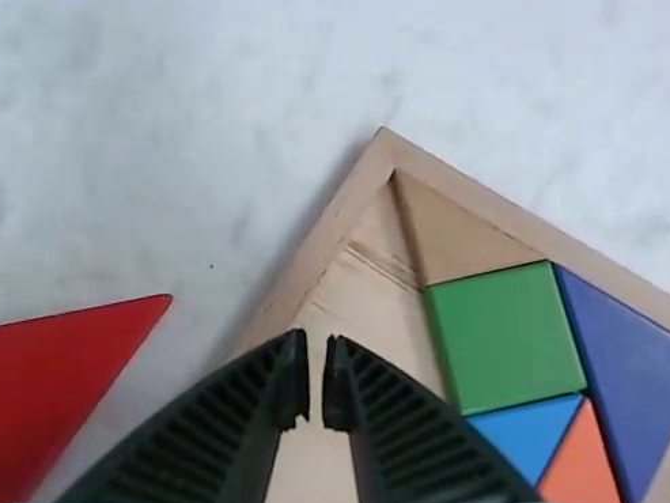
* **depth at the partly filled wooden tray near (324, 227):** 7 in
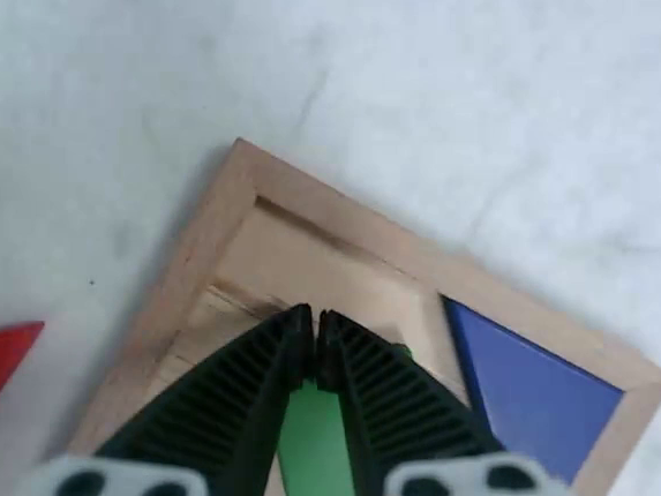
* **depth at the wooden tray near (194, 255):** 5 in
